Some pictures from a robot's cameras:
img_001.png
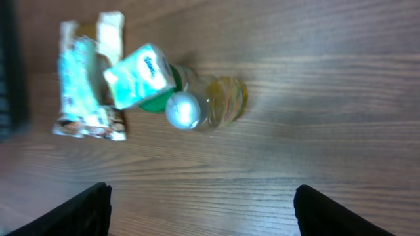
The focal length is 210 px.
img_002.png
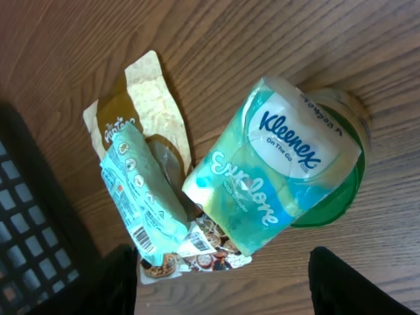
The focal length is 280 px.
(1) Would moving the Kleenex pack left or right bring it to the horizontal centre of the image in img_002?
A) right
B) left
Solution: B) left
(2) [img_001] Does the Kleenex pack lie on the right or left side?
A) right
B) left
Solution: B) left
